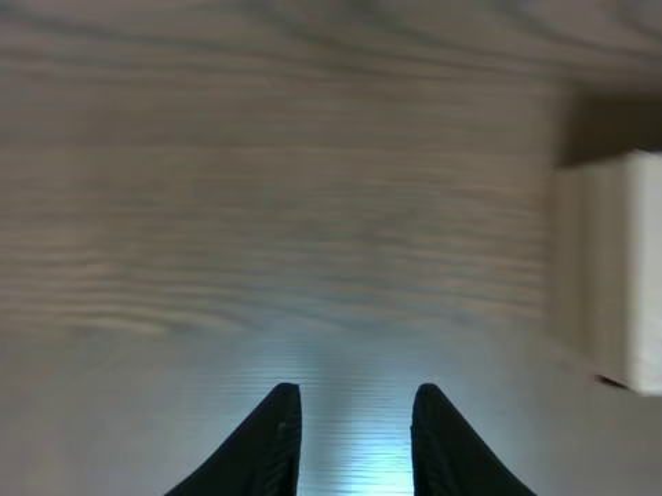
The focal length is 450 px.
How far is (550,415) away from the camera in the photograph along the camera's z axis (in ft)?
1.175

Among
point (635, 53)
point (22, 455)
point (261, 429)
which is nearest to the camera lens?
point (261, 429)

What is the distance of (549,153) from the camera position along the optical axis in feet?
1.132

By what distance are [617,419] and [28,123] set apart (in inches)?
20.77

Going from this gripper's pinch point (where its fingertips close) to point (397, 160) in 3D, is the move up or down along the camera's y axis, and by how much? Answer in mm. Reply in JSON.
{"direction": "up", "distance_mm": 102}

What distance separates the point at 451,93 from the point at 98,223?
0.963 feet

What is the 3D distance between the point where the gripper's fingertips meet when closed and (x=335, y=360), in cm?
27.0

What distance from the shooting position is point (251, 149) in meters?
0.350

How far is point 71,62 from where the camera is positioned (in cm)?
35.0

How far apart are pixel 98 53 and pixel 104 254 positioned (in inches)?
6.07

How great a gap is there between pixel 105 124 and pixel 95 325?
0.157 m

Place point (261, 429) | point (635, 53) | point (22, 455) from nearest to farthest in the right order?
point (261, 429) < point (635, 53) < point (22, 455)

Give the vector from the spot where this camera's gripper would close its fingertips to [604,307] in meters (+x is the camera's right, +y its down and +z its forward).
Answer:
(0.171, 0.004, 0.181)

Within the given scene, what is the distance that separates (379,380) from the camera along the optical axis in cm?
35.9

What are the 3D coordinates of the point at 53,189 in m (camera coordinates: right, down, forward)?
(-0.215, -0.045, 0.356)

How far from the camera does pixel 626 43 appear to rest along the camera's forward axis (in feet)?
1.109

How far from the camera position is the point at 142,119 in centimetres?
35.1

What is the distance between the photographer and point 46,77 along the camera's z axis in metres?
0.351

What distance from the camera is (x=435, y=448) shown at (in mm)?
70

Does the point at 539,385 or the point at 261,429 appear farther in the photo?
the point at 539,385

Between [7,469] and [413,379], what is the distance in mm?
335

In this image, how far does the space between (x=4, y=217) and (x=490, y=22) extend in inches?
16.00

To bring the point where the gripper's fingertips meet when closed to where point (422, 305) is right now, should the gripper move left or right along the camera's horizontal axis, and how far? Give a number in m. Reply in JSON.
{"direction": "right", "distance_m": 0.070}

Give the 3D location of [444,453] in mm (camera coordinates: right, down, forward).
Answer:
(17, 30, 65)

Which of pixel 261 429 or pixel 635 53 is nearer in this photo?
pixel 261 429

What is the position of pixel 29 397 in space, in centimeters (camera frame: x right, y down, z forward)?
(-24.0, 12.0, 36.6)

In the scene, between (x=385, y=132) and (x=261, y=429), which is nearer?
(x=261, y=429)
